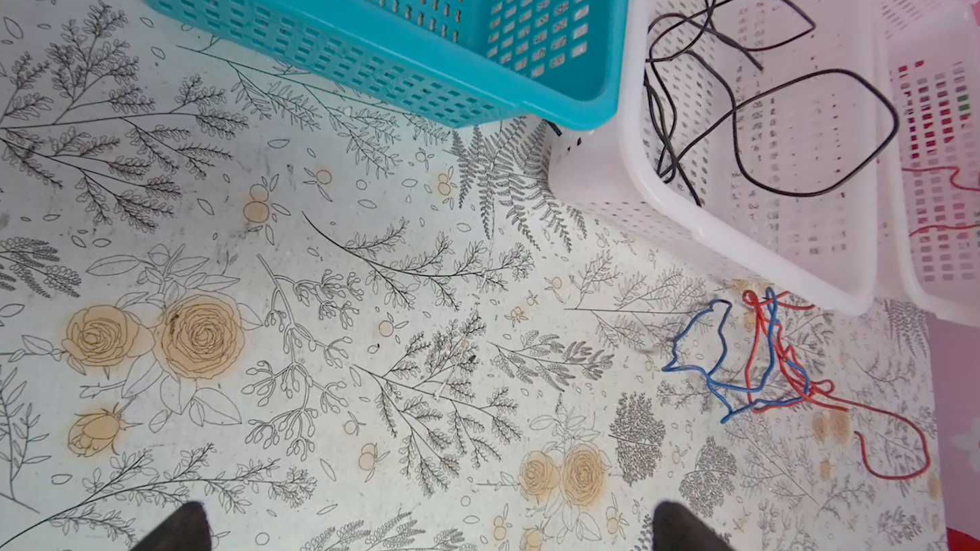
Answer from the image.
Along the gripper's pointing direction, the teal basket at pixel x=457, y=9 lies ahead of the fingertips by 29.3 centimetres.
To bring the jaws onto the teal basket vertically in the wrist view, the gripper should travel 9.5 centimetres up.
With the gripper as reference, the teal basket sits to the right.
